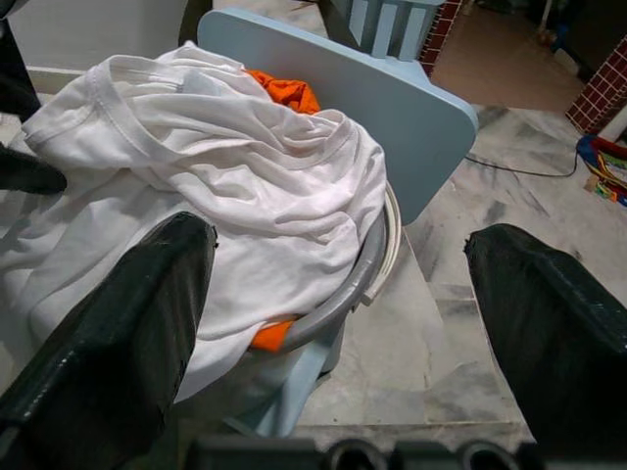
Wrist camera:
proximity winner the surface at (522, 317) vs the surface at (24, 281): The surface at (522, 317).
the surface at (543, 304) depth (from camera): 7.1 cm.
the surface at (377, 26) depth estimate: 118.0 cm.
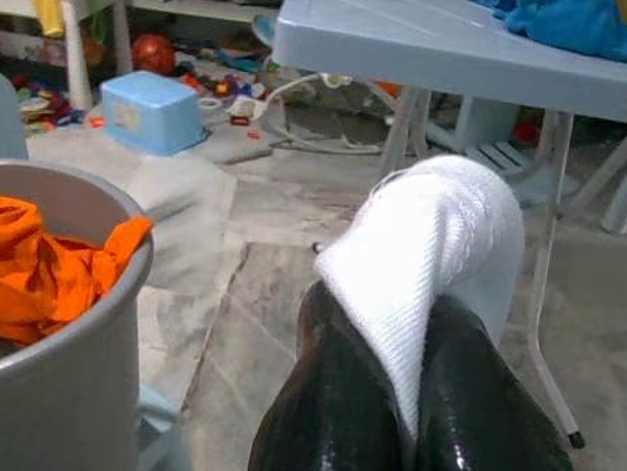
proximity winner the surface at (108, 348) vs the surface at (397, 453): The surface at (397, 453).
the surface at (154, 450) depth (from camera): 68.3 cm.
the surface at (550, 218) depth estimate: 109.9 cm.
